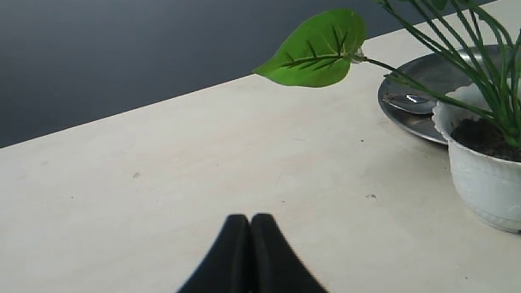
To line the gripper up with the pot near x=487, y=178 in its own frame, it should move 186 mm right and 76 mm down.
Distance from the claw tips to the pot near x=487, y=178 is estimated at 281 mm.
